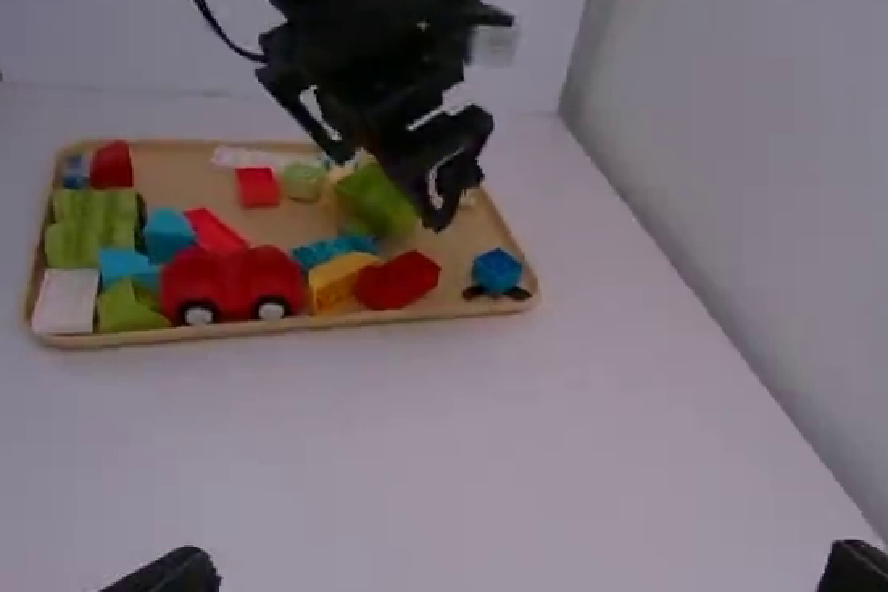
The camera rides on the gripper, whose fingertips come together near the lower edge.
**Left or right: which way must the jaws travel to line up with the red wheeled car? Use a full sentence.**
The lateral correction needed for the red wheeled car is to the left.

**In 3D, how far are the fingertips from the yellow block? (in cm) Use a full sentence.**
The distance separating the yellow block from the fingertips is 40.8 centimetres.

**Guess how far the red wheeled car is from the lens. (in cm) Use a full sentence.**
The red wheeled car appears at a camera distance of 45.0 centimetres.

